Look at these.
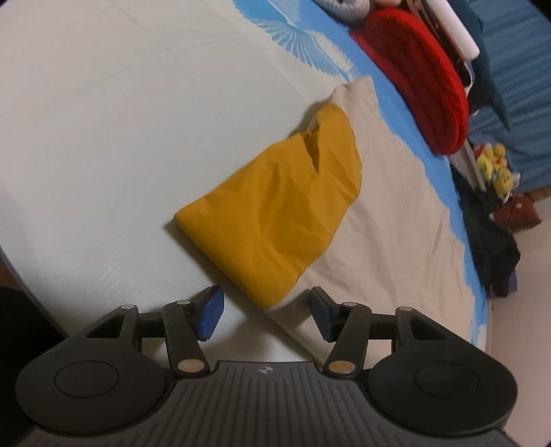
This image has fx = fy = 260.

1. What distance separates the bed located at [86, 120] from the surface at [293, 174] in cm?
16.6 centimetres
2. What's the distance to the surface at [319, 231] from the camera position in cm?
17.6 centimetres
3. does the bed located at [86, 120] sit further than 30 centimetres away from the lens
nope
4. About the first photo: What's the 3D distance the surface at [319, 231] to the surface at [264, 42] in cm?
32.2 centimetres
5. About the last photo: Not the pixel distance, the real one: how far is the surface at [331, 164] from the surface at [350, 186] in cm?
2.4 centimetres
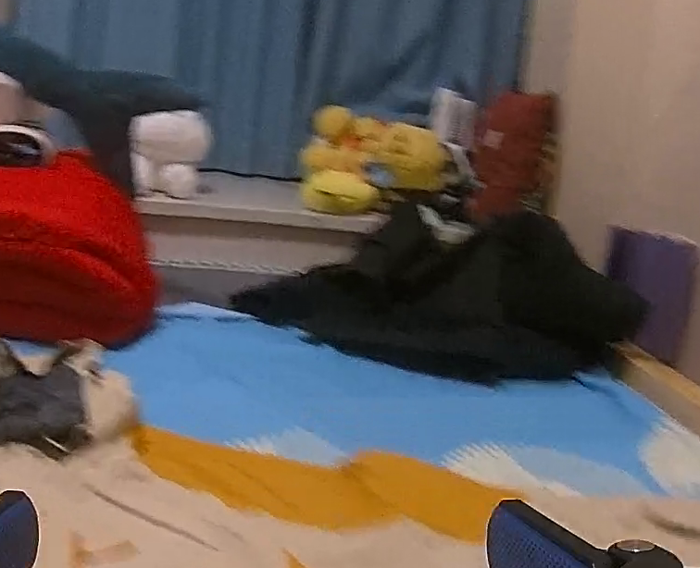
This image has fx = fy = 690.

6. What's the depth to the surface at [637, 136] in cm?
168.7 centimetres
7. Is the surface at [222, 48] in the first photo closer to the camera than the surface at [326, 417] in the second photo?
yep
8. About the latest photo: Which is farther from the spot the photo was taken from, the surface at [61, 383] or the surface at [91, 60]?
the surface at [91, 60]
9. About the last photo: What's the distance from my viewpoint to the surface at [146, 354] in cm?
97.0 centimetres
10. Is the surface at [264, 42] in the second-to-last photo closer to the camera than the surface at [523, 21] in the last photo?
yep
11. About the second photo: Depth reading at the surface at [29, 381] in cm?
76.5 centimetres
